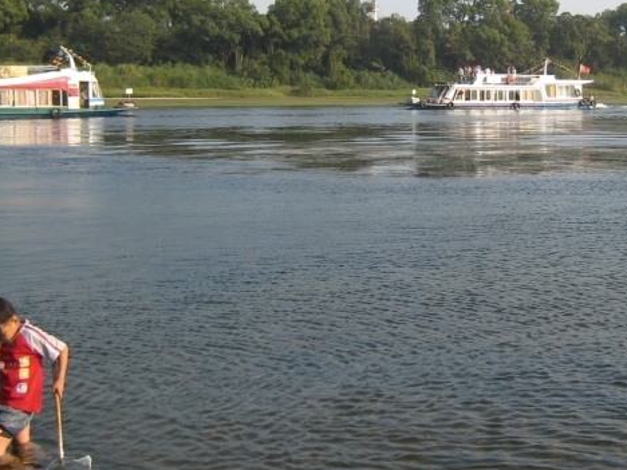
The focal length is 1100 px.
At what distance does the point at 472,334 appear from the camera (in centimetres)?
1278

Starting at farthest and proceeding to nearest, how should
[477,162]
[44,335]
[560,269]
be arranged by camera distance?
[477,162], [560,269], [44,335]

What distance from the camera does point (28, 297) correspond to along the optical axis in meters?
15.7

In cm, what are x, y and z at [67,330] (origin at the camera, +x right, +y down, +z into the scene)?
(-288, 111, 1368)

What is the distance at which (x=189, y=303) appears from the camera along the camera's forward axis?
1515cm

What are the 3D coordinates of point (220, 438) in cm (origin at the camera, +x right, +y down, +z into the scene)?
(-76, 169, 955)

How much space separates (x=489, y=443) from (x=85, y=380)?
14.2 feet

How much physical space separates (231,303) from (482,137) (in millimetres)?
45212

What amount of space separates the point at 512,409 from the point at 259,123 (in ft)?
211

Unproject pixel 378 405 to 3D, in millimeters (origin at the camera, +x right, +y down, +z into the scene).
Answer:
(607, 1552, 10246)

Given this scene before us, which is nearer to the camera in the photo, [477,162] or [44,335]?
[44,335]

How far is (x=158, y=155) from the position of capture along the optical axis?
1705 inches

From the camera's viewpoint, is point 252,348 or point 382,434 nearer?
point 382,434

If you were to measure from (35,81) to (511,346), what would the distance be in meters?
66.3

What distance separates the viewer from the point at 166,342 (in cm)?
1295

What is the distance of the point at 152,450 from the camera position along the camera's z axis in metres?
9.32

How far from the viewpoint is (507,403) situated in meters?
10.1

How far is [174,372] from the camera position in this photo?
1160 centimetres

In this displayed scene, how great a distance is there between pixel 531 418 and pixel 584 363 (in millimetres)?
1903

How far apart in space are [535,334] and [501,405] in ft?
9.19

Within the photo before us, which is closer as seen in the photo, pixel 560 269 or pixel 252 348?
pixel 252 348

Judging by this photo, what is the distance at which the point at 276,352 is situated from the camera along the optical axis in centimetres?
1229

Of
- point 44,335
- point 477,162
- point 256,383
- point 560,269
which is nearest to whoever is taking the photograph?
point 44,335
